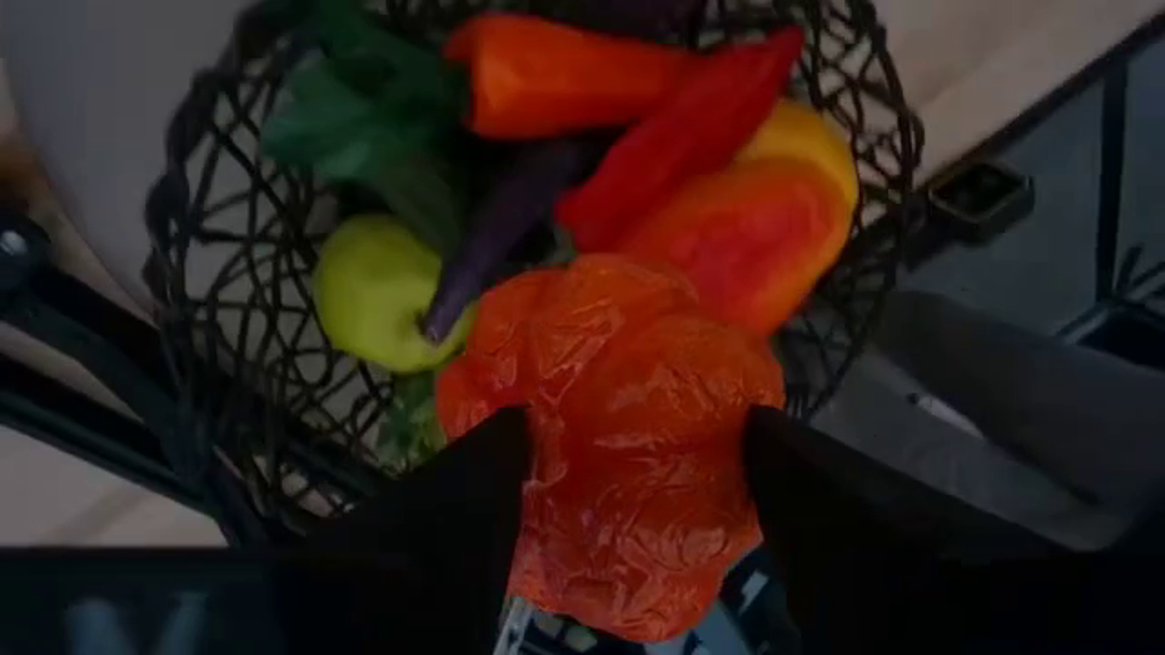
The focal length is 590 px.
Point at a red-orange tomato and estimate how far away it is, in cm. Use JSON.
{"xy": [596, 346], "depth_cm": 10.7}
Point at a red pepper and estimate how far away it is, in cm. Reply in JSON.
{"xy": [565, 80], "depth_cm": 20.3}
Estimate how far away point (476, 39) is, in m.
0.19
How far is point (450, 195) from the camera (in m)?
0.22
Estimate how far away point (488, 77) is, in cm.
19.1
